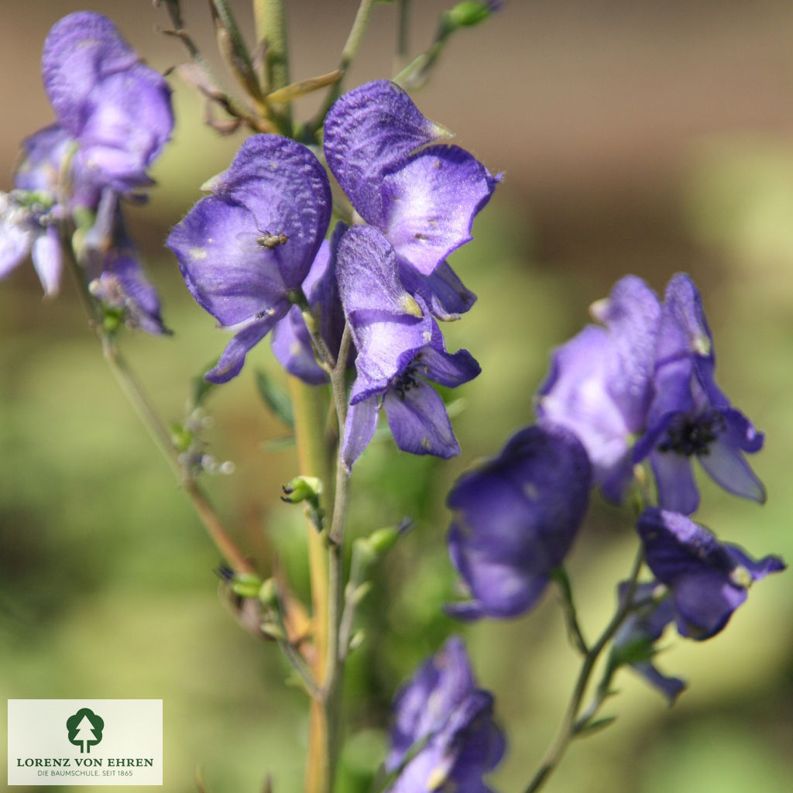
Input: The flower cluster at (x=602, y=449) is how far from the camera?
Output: 240 mm.
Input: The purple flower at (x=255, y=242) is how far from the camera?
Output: 187 mm.
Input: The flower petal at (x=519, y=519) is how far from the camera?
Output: 234 mm.
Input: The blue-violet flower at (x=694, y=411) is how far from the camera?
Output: 220 mm.
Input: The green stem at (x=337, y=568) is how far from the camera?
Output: 201 mm.
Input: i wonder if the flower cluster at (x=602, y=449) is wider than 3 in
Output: No.
